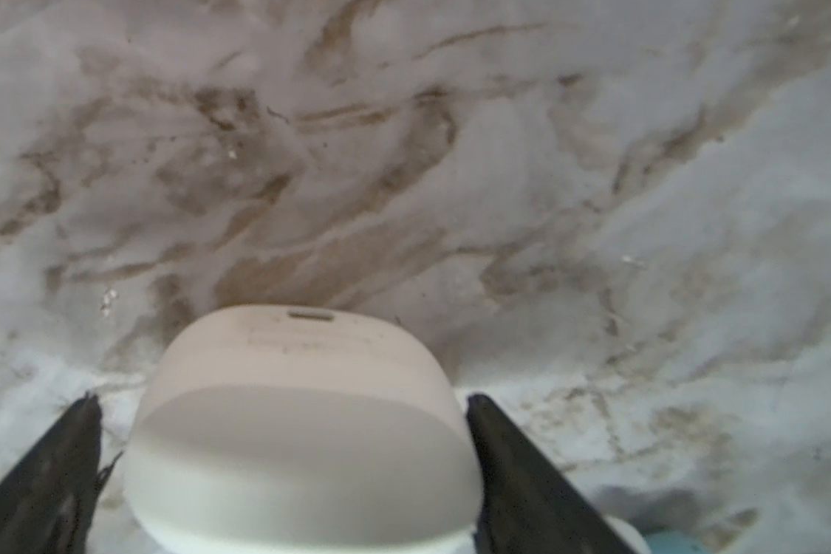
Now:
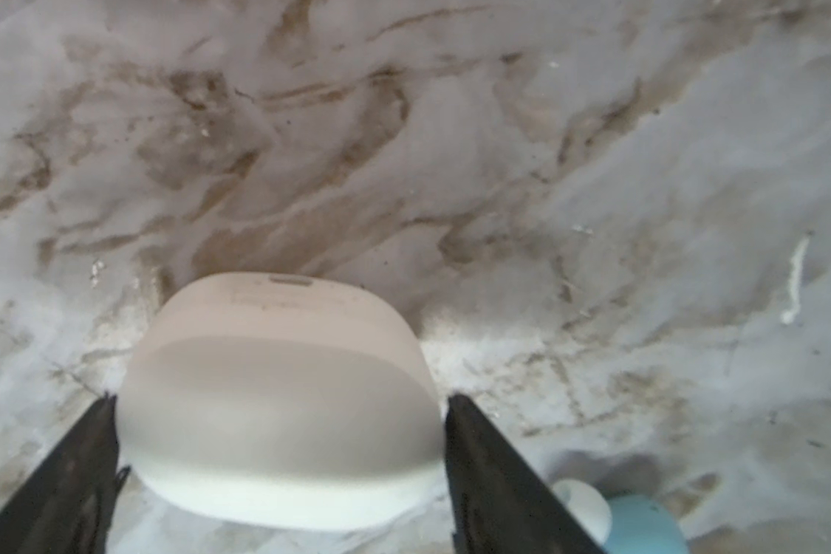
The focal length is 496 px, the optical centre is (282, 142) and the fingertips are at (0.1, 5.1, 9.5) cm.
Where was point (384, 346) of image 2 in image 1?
[414, 390]
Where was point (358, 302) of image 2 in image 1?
[386, 340]
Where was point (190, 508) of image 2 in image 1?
out of view
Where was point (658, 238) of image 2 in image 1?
[712, 270]
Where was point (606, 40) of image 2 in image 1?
[672, 63]
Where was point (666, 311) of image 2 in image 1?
[716, 345]
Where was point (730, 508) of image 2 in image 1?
[767, 543]
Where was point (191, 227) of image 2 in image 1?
[214, 255]
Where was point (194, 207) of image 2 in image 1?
[218, 235]
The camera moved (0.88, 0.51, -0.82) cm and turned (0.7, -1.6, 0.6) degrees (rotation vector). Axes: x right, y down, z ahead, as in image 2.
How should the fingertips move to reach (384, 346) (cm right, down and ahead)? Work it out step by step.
Same point in image 1: (414, 390)
Lens distortion: small
With the camera's turn undone = (414, 390) rotated by (-0.7, 1.6, -0.6) degrees = (432, 398)
Parallax in y = 398 - 346 = 52 px
Pixels from centre = 398 - 142 = 256 px
Depth = (focal length * move down - pixels from centre * move ahead) / parallax = (496 * 0.51 - 256 * (-0.82)) / 52 = (252.96 - (-209.92)) / 52 = 462.88 / 52 = 8.9 cm
Right of the camera ~ 1.8 cm
Down from the camera ~ 3.4 cm
From the fingertips = (right, down, depth) - fingertips = (1.8, 3.4, 8.9) - (0.1, 5.1, 9.5) = (1.7, -1.7, -0.6) cm
Between the fingers? maybe
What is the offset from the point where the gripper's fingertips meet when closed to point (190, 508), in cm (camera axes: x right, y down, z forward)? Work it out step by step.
Same point in image 1: out of view, so can't triangulate
Estimated depth ~ 9.1 cm
Right of the camera ~ -1.7 cm
Down from the camera ~ 6.3 cm
From the fingertips = (right, down, depth) - fingertips = (-1.7, 6.3, 9.1) - (0.1, 5.1, 9.5) = (-1.8, 1.2, -0.4) cm
Between the fingers? yes
